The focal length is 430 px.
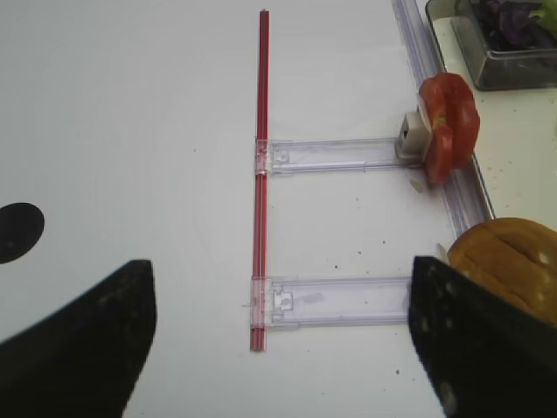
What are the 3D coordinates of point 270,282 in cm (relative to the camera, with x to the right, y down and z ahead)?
(-0.6, 5.8, 34.3)

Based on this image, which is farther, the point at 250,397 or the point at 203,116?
the point at 203,116

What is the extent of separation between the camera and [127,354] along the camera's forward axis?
0.105m

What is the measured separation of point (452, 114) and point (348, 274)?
0.495 ft

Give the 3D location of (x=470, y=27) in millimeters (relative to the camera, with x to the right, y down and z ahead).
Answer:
(199, -188, 438)

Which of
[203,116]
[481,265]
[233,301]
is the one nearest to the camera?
[481,265]

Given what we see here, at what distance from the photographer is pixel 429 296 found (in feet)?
0.356

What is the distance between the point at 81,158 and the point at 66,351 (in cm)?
38.2

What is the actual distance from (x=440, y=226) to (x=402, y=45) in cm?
22.7

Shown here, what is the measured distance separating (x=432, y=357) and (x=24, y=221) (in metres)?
0.384

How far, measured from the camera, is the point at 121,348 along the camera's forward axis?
0.102 m

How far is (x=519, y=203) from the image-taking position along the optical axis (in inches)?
14.25

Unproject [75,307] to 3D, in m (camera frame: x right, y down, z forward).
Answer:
(-0.042, 0.020, 0.091)

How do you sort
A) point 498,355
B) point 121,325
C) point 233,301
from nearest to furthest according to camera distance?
point 498,355 < point 121,325 < point 233,301

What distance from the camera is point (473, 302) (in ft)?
0.296

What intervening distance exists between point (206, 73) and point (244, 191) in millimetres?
165

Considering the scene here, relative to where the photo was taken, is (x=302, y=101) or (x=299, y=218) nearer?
(x=299, y=218)

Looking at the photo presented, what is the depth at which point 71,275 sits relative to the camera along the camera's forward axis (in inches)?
14.07

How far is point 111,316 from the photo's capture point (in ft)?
0.314

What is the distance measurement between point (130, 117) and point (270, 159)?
0.158 meters

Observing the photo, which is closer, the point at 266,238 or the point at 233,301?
the point at 233,301

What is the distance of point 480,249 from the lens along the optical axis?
303 mm

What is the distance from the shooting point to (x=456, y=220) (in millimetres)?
360
